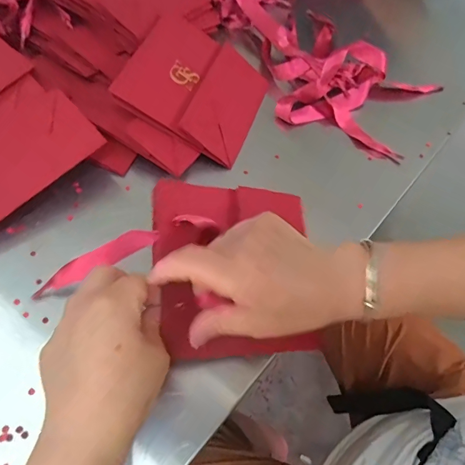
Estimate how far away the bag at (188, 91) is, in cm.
42.2
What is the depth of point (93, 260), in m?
0.317
